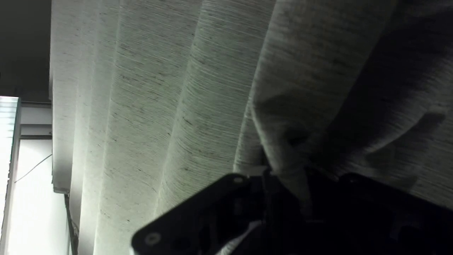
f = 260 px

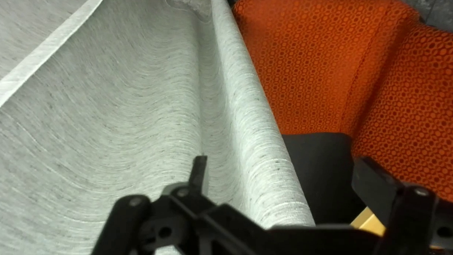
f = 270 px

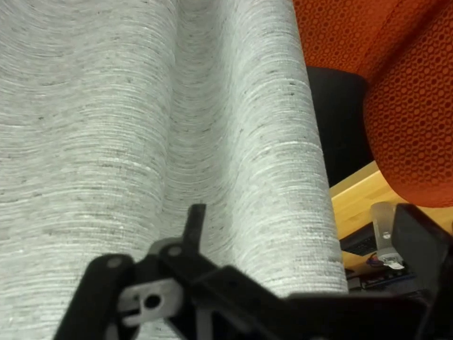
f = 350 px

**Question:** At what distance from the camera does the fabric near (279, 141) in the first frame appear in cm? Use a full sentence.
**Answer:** The estimated depth of the fabric near (279, 141) in the first frame from the camera is 12.4 cm.

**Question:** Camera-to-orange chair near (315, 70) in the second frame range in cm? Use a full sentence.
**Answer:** Judging by eye, the orange chair near (315, 70) in the second frame is 77.6 cm from the camera.

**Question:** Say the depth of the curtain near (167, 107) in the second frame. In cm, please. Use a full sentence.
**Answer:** The depth of the curtain near (167, 107) in the second frame is 44.5 cm.

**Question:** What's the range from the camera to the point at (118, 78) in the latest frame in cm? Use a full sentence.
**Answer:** The depth of the point at (118, 78) in the latest frame is 29.2 cm.

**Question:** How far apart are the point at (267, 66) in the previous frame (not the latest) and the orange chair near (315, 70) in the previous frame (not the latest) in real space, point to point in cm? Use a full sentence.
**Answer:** Between the point at (267, 66) in the previous frame (not the latest) and the orange chair near (315, 70) in the previous frame (not the latest), the distance is 13.8 cm.

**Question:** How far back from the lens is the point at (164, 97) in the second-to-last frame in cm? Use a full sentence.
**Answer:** In camera coordinates, the point at (164, 97) in the second-to-last frame has a depth of 47.1 cm.

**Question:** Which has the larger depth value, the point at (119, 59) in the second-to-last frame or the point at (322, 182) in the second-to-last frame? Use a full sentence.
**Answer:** From the camera's viewpoint, the farther of the point at (119, 59) in the second-to-last frame and the point at (322, 182) in the second-to-last frame is the point at (322, 182) in the second-to-last frame.

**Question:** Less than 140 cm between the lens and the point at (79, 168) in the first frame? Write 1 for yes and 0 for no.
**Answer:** 1

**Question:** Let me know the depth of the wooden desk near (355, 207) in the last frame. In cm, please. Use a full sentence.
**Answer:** The distance between the lens and the wooden desk near (355, 207) in the last frame is 110.0 cm.

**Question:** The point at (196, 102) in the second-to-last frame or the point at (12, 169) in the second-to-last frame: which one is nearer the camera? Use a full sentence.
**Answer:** Of the point at (196, 102) in the second-to-last frame and the point at (12, 169) in the second-to-last frame, the shallower in depth is the point at (12, 169) in the second-to-last frame.

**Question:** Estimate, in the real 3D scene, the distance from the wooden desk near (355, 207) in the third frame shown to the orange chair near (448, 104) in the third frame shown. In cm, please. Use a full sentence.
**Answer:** The wooden desk near (355, 207) in the third frame shown and the orange chair near (448, 104) in the third frame shown are 54.6 cm apart.

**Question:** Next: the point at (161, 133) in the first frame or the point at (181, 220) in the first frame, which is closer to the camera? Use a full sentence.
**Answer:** The nearer to the camera, of the point at (161, 133) in the first frame and the point at (181, 220) in the first frame, is the point at (181, 220) in the first frame.

